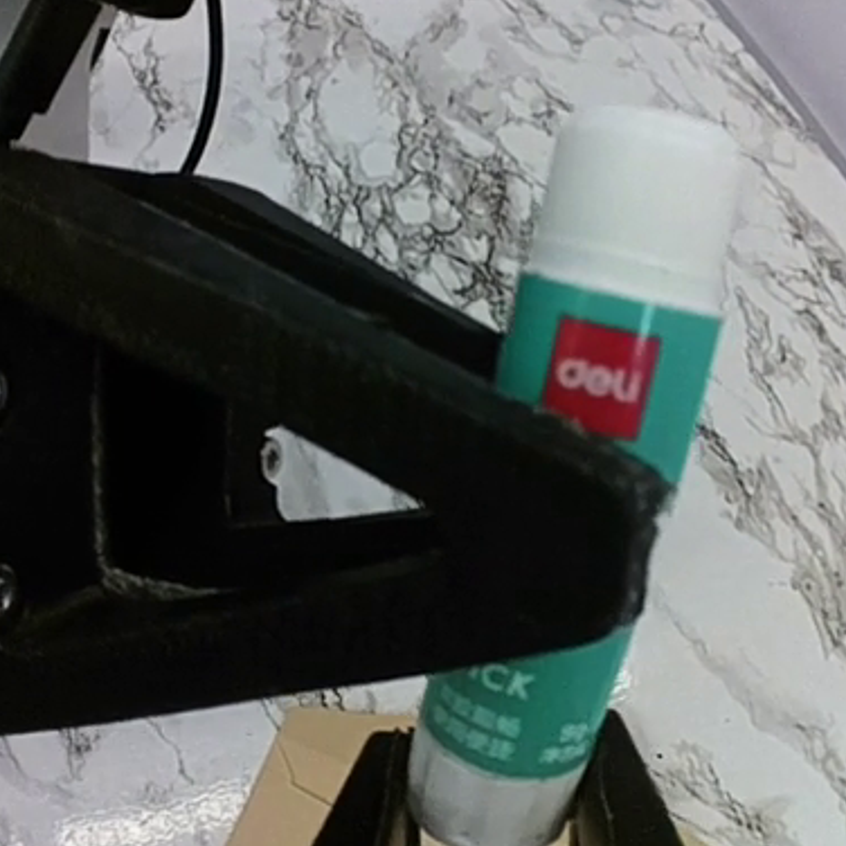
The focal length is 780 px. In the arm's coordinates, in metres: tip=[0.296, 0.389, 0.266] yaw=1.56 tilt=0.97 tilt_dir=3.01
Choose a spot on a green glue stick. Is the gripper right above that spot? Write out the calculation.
Green glue stick: pixel (610, 340)
Going straight down, the gripper lands at: (469, 762)
Gap right in the picture ≈ 0.003 m
Gap up in the picture ≈ 0.031 m
Picture right, in the arm's axes = (cos(yaw), sin(yaw)) = (cos(1.56), sin(1.56)) = (0.011, 1.000)
Picture up, in the arm's axes = (-sin(yaw), cos(yaw)) = (-1.000, 0.011)
Move = gap right × picture right + gap up × picture up = 0.003 × (0.011, 1.000) + 0.031 × (-1.000, 0.011) = (-0.031, 0.003) m
Target = tip + move = (0.296, 0.389) + (-0.031, 0.003) = (0.265, 0.392) m
Distance to move = √((-0.031)² + 0.003²) = 0.031 m
Lined up (within 0.02 m)? 0.031 ≥ 0.02, so no
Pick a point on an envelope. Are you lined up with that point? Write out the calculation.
Envelope: pixel (316, 745)
Going straight down, the gripper lands at: (469, 762)
Gap right in the picture ≈ -0.024 m
Gap up in the picture ≈ 0.008 m
Picture right, in the arm's axes = (cos(yaw), sin(yaw)) = (cos(1.56), sin(1.56)) = (0.011, 1.000)
Picture up, in the arm's axes = (-sin(yaw), cos(yaw)) = (-1.000, 0.011)
Move = gap right × picture right + gap up × picture up = -0.024 × (0.011, 1.000) + 0.008 × (-1.000, 0.011) = (-0.008, -0.024) m
Target = tip + move = (0.296, 0.389) + (-0.008, -0.024) = (0.288, 0.365) m
Distance to move = √((-0.008)² + (-0.024)²) = 0.025 m
Lined up (within 0.02 m)? 0.025 ≥ 0.02, so no
